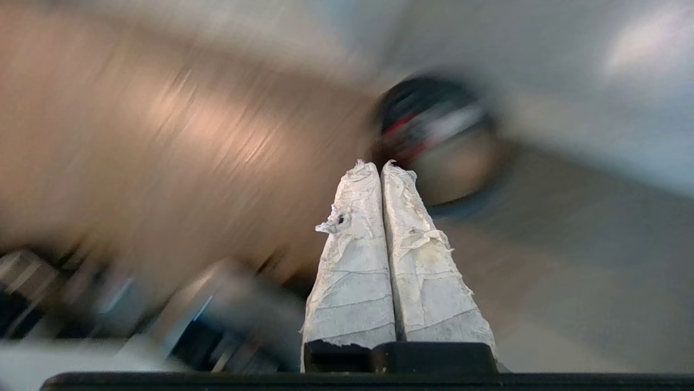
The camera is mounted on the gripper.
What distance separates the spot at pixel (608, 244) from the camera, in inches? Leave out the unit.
27.3

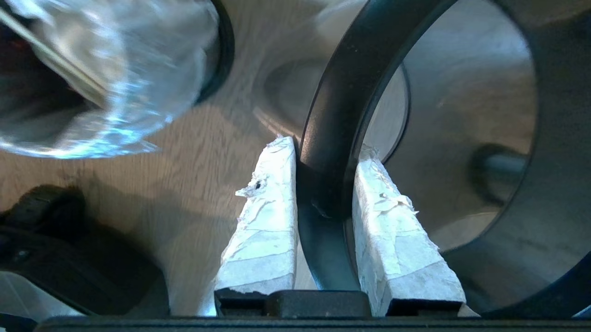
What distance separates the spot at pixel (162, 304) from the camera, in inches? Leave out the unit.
28.3

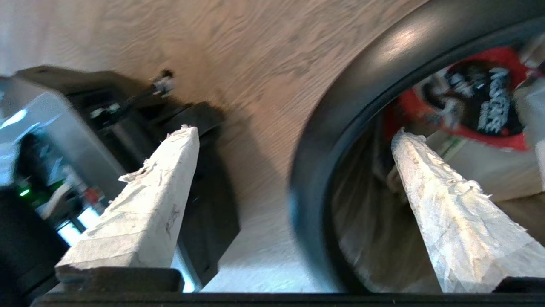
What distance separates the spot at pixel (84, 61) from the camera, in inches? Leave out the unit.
28.2

